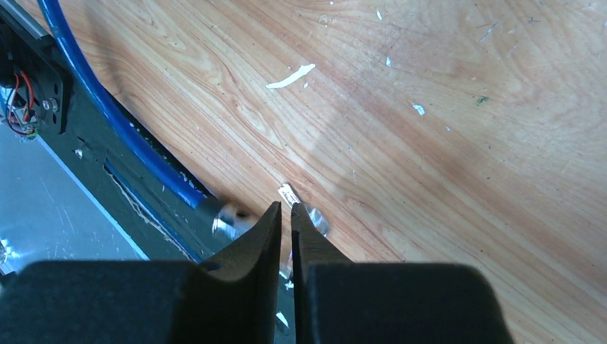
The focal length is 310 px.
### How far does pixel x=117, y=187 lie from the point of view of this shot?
Around 29.3 cm

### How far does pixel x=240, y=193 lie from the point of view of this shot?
Around 21.8 cm

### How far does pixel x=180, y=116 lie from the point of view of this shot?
Around 22.6 cm

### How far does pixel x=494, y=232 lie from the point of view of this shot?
Around 14.2 cm

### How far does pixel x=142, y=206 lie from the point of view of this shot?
Around 28.1 cm

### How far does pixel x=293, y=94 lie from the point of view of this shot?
Around 17.4 cm

